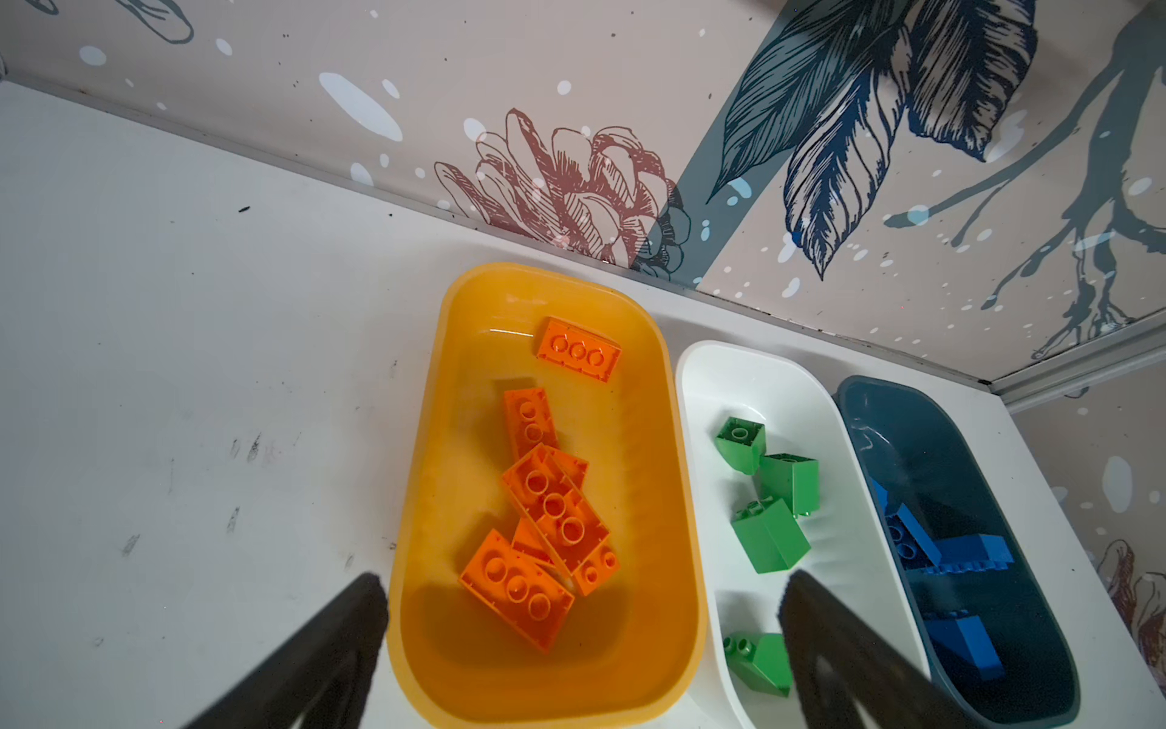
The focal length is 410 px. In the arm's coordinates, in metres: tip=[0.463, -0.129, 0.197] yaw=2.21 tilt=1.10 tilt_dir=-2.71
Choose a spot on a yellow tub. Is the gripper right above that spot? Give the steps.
Yellow tub: pixel (480, 378)
Where the gripper would land: (460, 628)
Error right in the picture ≈ -0.008 m (measured in the arm's xy plane; from this camera angle, the point appears right of the landing spot)
Error up in the picture ≈ 0.147 m
Picture right, in the arm's axes = (cos(yaw), sin(yaw)) = (cos(2.21), sin(2.21)) = (-0.597, 0.803)
Picture up, in the arm's axes = (-sin(yaw), cos(yaw)) = (-0.803, -0.597)
Move = error right * picture right + error up * picture up = -0.008 * (-0.597, 0.803) + 0.147 * (-0.803, -0.597) = (-0.113, -0.094) m
Target = tip + move = (0.463, -0.129) + (-0.113, -0.094) = (0.350, -0.223) m
Length of the move = sqrt((-0.113)^2 + (-0.094)^2) = 0.147 m
Lined up (within 0.02 m)? 0.147 >= 0.02, so no
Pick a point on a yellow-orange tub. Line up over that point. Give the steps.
Yellow-orange tub: pixel (435, 492)
Where the gripper would land: (460, 628)
Error right in the picture ≈ -0.026 m
Error up in the picture ≈ 0.067 m
Picture right, in the arm's axes = (cos(yaw), sin(yaw)) = (cos(2.21), sin(2.21)) = (-0.597, 0.803)
Picture up, in the arm's axes = (-sin(yaw), cos(yaw)) = (-0.803, -0.597)
Move = error right * picture right + error up * picture up = -0.026 * (-0.597, 0.803) + 0.067 * (-0.803, -0.597) = (-0.038, -0.061) m
Target = tip + move = (0.463, -0.129) + (-0.038, -0.061) = (0.425, -0.190) m
Length of the move = sqrt((-0.038)^2 + (-0.061)^2) = 0.072 m
Lined up already (within 0.02 m)? 0.072 >= 0.02, so no
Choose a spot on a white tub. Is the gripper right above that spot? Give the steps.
White tub: pixel (726, 378)
Where the gripper would land: (460, 628)
Error right in the picture ≈ 0.198 m
Error up in the picture ≈ 0.174 m
Picture right, in the arm's axes = (cos(yaw), sin(yaw)) = (cos(2.21), sin(2.21)) = (-0.597, 0.803)
Picture up, in the arm's axes = (-sin(yaw), cos(yaw)) = (-0.803, -0.597)
Move = error right * picture right + error up * picture up = 0.198 * (-0.597, 0.803) + 0.174 * (-0.803, -0.597) = (-0.258, 0.055) m
Target = tip + move = (0.463, -0.129) + (-0.258, 0.055) = (0.205, -0.074) m
Length of the move = sqrt((-0.258)^2 + 0.055^2) = 0.264 m
Lined up (within 0.02 m)? 0.264 >= 0.02, so no
